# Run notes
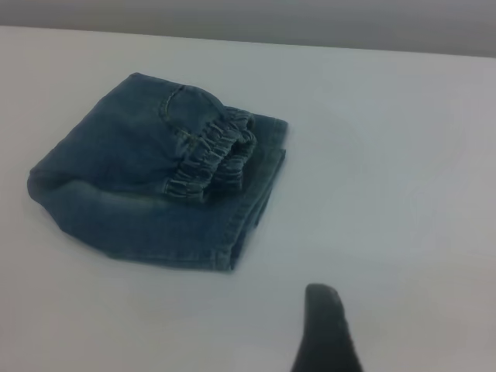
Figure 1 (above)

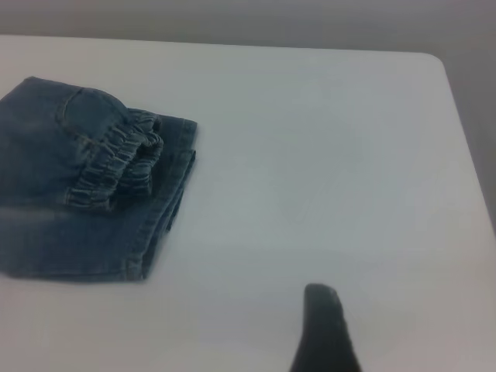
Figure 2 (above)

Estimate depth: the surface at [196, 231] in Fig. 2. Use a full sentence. The depth of the surface at [196, 231] in Fig. 2 is 52.2 cm.
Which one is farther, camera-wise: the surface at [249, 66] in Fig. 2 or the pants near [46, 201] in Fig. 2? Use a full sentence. Of the pair the surface at [249, 66] in Fig. 2 and the pants near [46, 201] in Fig. 2, the one farther out is the surface at [249, 66] in Fig. 2.
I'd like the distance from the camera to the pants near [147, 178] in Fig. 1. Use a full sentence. The camera is separated from the pants near [147, 178] in Fig. 1 by 52.9 cm.
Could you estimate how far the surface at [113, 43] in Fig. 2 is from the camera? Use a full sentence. The z-distance from the camera to the surface at [113, 43] in Fig. 2 is 74.1 cm.
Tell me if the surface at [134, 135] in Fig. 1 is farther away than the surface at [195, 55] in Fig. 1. Nope.
